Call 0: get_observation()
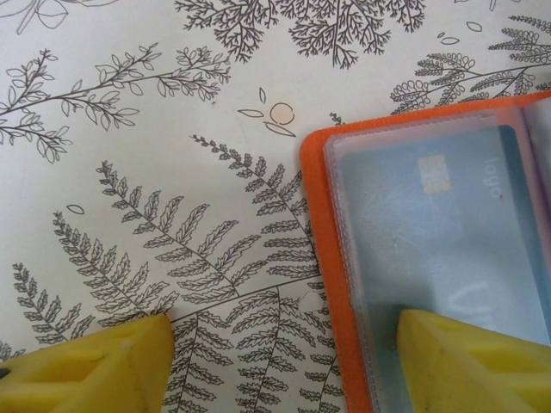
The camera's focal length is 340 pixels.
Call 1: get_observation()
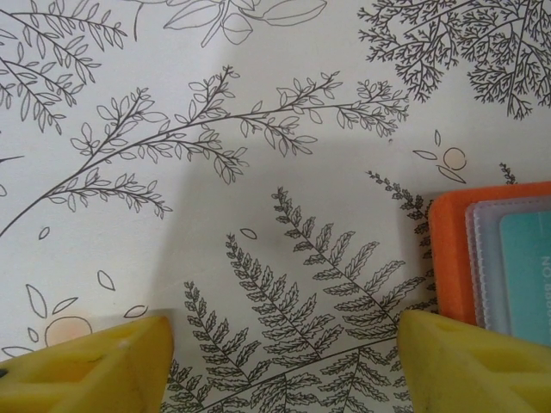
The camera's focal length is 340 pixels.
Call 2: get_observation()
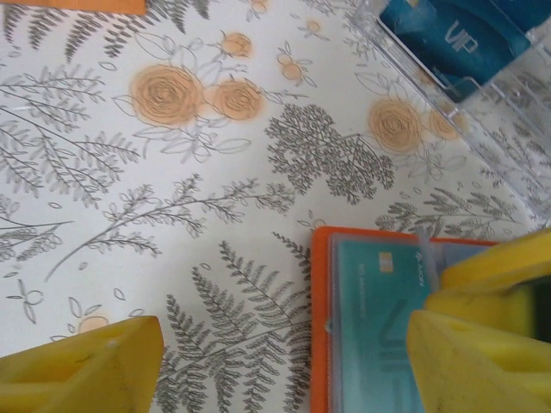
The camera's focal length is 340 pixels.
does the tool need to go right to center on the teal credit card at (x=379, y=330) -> Yes
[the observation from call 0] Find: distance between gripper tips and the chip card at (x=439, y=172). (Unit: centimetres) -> 6.3 centimetres
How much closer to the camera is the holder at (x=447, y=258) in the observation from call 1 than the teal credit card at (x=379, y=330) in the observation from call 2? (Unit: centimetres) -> 8.2 centimetres
